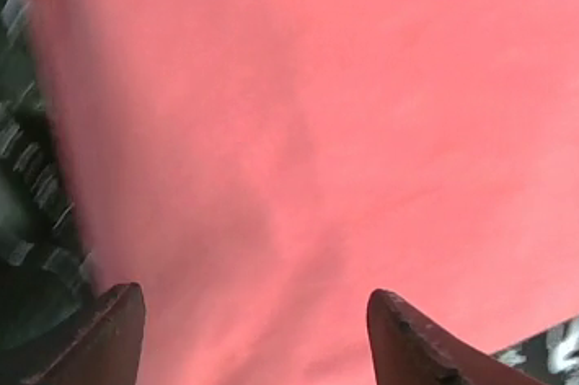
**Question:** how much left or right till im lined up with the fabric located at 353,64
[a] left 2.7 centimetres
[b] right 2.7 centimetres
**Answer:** [b]

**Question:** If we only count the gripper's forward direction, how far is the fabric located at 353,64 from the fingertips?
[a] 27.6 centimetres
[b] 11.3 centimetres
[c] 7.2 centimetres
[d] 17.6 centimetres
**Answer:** [c]

